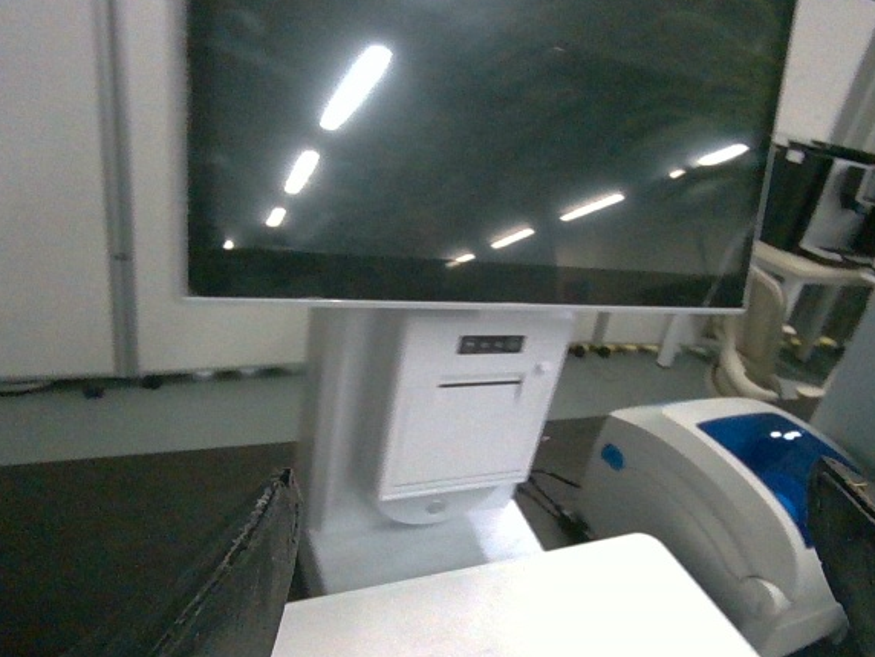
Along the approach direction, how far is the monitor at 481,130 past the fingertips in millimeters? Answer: 274
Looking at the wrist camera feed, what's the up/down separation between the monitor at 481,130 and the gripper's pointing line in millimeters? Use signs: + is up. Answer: 8
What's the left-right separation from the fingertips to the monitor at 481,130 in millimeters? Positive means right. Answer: -14
